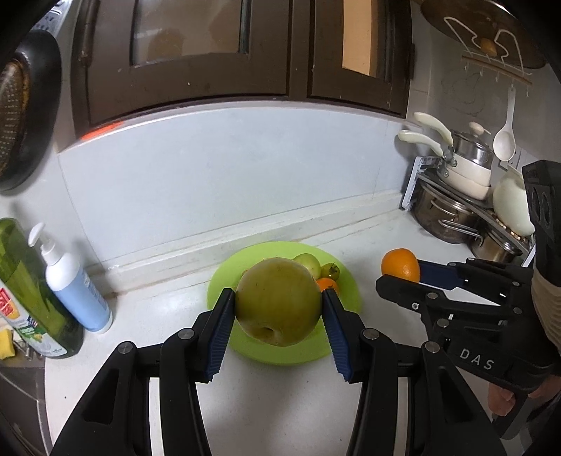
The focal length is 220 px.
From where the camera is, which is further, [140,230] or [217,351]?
[140,230]

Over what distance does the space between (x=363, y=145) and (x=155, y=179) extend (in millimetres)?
373

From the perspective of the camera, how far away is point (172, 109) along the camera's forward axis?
0.240m

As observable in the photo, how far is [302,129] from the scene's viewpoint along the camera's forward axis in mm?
304

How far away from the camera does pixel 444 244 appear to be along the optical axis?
1.406 feet

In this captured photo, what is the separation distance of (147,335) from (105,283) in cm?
12.2

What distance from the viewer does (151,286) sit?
12.17 inches

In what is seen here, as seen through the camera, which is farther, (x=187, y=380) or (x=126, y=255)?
(x=126, y=255)

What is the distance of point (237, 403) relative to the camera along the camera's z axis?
0.185m

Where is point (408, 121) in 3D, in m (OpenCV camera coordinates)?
(0.362, -0.323, 0.454)

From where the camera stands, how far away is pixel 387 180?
480mm

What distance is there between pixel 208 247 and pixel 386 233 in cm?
38.2

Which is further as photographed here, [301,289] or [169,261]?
[169,261]

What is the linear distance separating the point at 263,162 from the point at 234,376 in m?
0.294

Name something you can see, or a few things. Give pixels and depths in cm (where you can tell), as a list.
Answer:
- lime green plate (224, 280): 30.9 cm
- green soap bottle (31, 294)
- large yellow-green apple (278, 301): 9.7 cm
- white-blue pump bottle (75, 287)

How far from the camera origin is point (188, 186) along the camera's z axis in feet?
0.902

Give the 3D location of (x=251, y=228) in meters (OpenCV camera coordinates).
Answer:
(-0.046, -0.016, 0.364)

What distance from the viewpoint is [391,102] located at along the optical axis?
0.424 metres
